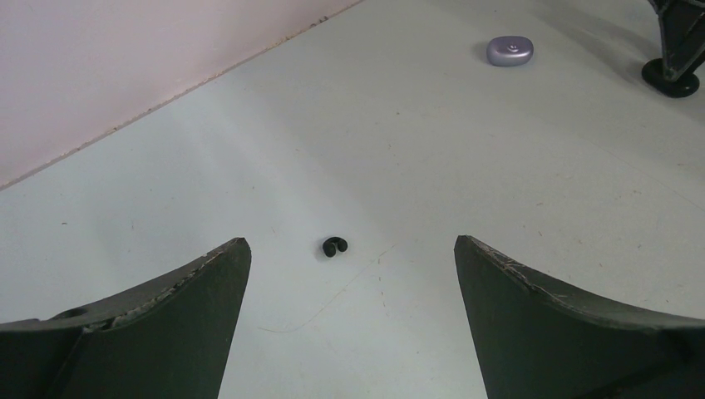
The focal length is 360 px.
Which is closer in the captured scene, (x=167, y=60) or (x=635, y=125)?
(x=635, y=125)

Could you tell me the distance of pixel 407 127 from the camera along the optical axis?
476mm

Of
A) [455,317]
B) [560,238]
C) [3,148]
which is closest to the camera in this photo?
[455,317]

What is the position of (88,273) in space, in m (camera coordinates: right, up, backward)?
(-0.303, -0.084, -0.402)

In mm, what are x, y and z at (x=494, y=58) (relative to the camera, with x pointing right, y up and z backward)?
(201, 204, -513)

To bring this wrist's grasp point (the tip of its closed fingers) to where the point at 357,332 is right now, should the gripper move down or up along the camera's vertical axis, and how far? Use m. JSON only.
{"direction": "down", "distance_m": 0.110}

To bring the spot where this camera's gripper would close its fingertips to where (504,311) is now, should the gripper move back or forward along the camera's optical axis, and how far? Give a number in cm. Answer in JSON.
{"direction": "back", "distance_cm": 5.0}

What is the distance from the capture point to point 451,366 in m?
0.325

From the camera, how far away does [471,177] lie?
1.402ft

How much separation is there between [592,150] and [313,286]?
37.1 cm

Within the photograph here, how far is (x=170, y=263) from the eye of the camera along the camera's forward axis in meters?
0.400

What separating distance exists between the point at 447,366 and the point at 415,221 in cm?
15.1

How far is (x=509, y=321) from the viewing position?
96mm

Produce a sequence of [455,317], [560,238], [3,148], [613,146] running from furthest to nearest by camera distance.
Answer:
[3,148], [613,146], [560,238], [455,317]

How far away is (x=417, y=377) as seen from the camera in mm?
322

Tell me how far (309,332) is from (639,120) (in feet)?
1.568

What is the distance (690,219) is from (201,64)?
0.664 meters

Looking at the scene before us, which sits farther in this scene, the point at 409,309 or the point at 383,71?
the point at 383,71

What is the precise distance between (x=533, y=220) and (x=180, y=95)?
53.5cm

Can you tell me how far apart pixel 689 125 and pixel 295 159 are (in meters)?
0.494

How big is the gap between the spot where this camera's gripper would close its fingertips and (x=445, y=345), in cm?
23.6

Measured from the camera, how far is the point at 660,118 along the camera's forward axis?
1.476 ft

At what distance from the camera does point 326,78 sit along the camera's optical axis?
0.539 meters

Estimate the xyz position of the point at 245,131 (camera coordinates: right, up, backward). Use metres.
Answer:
(-0.152, 0.095, -0.497)

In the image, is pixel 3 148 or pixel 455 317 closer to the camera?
pixel 455 317

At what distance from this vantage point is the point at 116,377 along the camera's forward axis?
0.069m

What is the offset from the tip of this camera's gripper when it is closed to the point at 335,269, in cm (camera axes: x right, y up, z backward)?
(-1.9, -5.5, -23.3)
